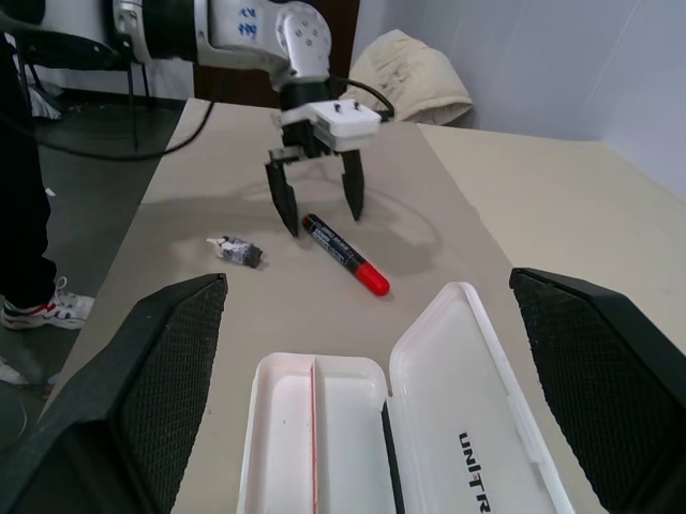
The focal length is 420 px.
### Which is closer: pixel (x=501, y=421), pixel (x=274, y=210)?
pixel (x=501, y=421)

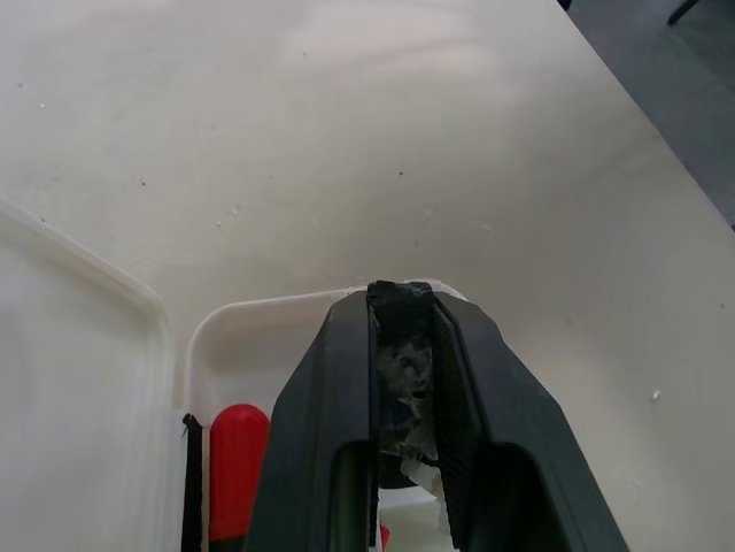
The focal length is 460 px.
### Which is closer: pixel (x=401, y=32), pixel (x=402, y=225)?
pixel (x=402, y=225)

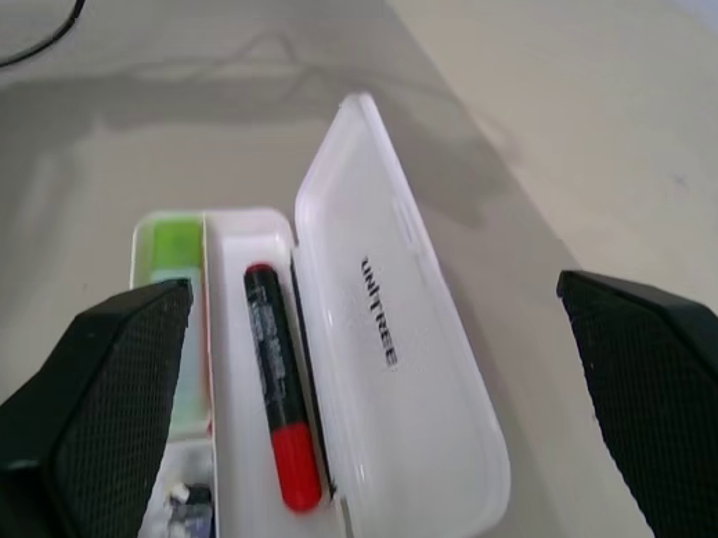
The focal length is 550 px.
### Which is closer: pixel (x=140, y=499), pixel (x=484, y=408)?
pixel (x=140, y=499)

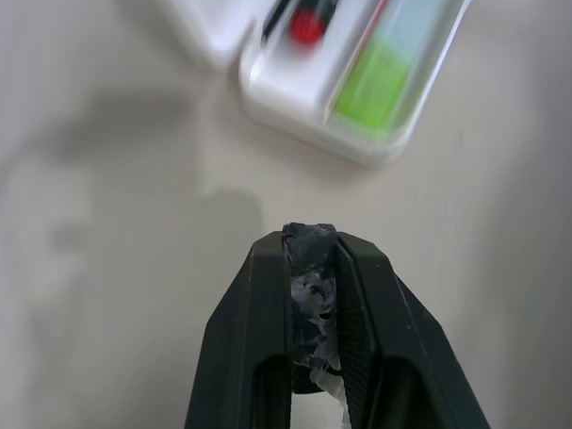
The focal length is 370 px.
### Which is closer: pixel (x=256, y=251), pixel (x=335, y=120)?
pixel (x=256, y=251)

